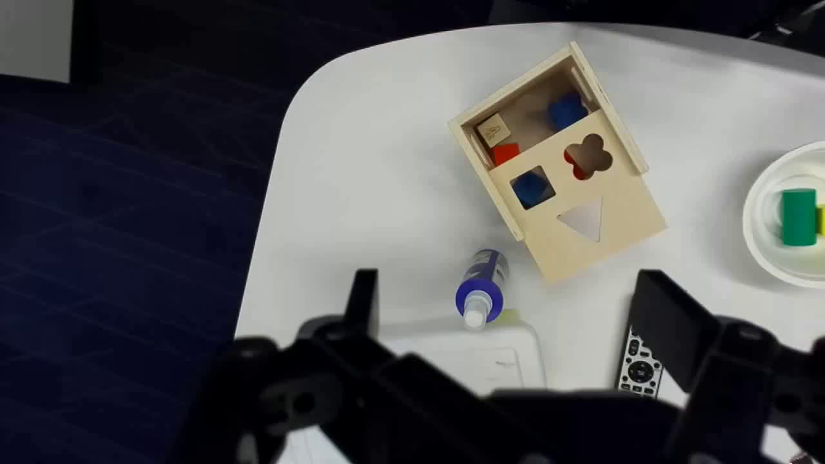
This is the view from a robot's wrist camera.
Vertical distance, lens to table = 624 millimeters
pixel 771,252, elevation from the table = 34 millimeters
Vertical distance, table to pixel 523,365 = 131 millimeters
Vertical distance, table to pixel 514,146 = 24 millimeters
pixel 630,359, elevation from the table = 23 millimeters
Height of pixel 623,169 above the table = 128 millimeters
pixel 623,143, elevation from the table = 135 millimeters
